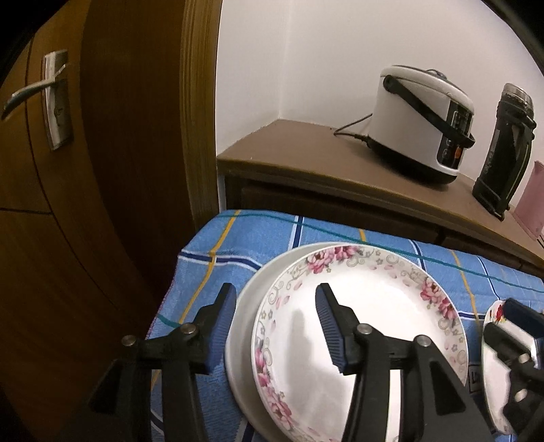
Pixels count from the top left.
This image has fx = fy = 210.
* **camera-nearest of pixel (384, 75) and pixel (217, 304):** pixel (217, 304)
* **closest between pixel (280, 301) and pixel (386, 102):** pixel (280, 301)
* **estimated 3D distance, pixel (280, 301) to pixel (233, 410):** 8.2 cm
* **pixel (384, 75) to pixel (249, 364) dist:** 43.3 cm
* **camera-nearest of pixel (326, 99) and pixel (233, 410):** pixel (233, 410)
